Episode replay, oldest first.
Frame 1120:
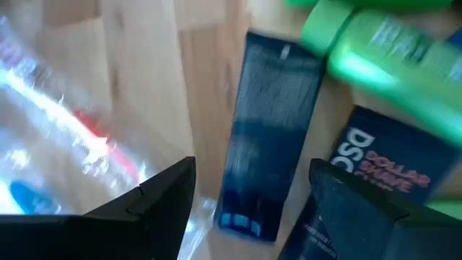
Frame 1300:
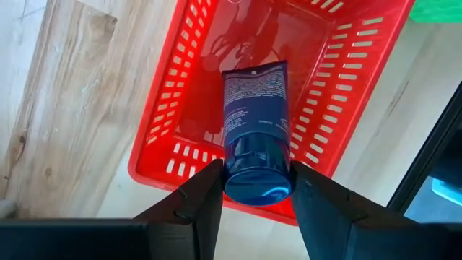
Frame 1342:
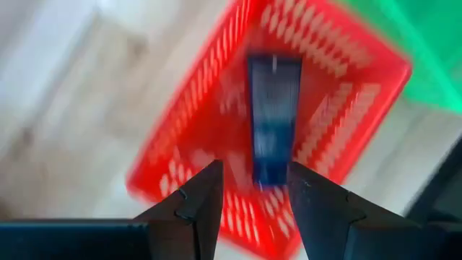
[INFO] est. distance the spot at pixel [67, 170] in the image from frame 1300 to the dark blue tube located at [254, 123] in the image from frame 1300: 16.5 cm
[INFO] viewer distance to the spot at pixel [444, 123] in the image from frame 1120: 9.0 cm
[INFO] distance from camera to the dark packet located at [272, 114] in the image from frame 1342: 15.6 cm
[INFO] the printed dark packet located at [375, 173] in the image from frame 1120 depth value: 10.0 cm
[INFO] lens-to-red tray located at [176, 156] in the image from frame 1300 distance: 16.2 cm
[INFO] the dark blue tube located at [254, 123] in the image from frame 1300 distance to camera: 9.3 cm
